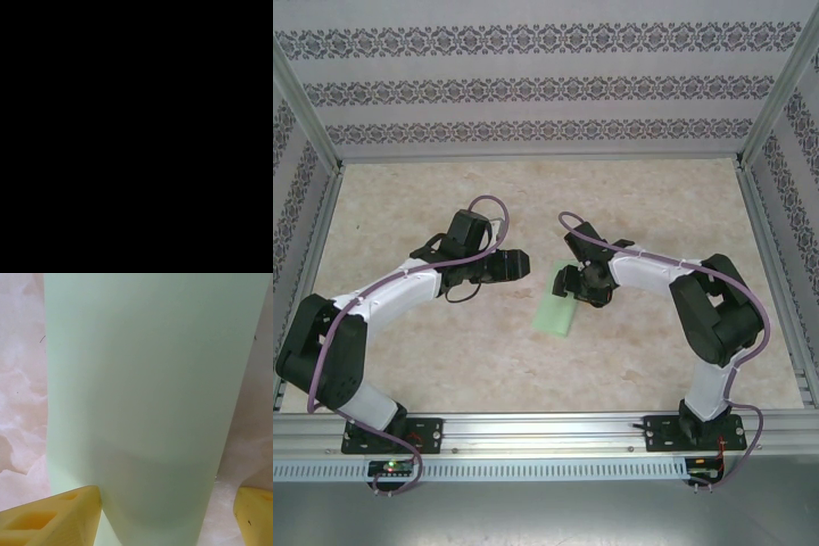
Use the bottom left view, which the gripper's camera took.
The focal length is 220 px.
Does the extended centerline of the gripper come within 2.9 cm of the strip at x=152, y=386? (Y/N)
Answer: N.
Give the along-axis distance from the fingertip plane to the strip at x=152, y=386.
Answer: 0.011 m in the pointing direction.
